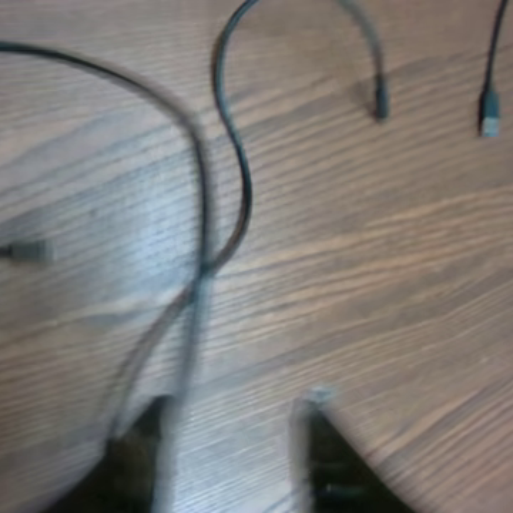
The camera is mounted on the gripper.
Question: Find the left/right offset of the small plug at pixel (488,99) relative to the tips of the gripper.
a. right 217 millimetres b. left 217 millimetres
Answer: a

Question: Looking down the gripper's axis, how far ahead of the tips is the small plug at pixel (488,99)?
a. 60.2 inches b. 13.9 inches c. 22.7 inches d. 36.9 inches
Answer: b

